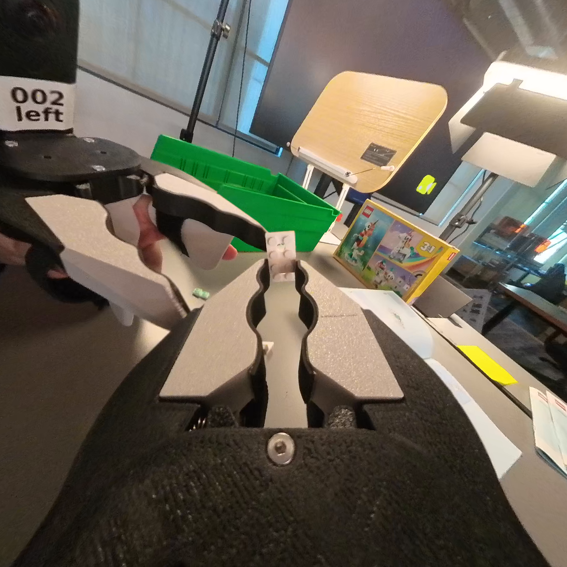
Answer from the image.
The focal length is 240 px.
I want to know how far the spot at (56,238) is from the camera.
~9.9 cm.
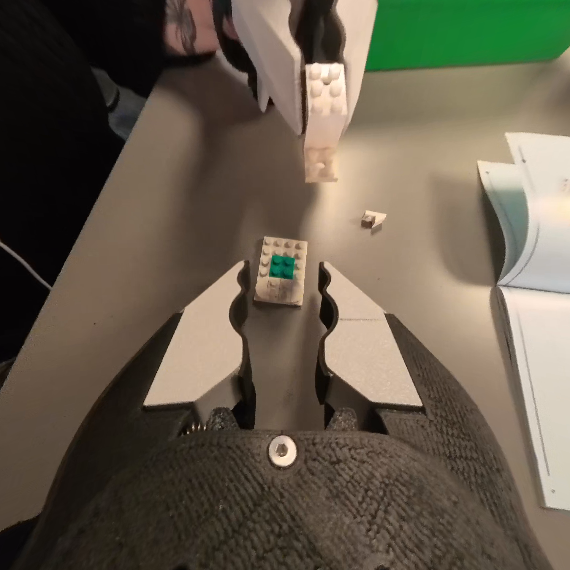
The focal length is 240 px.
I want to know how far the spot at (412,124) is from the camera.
~22.8 cm.
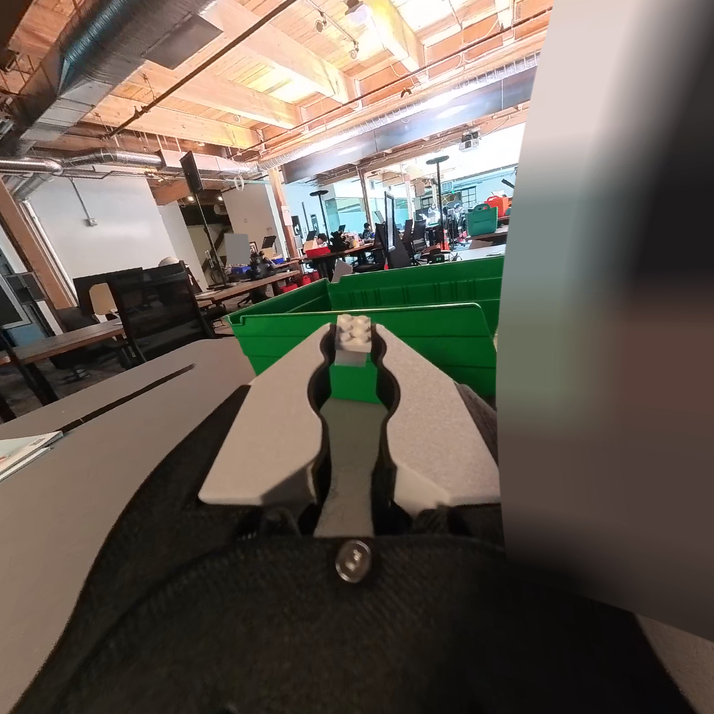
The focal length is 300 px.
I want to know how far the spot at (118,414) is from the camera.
~40.6 cm.
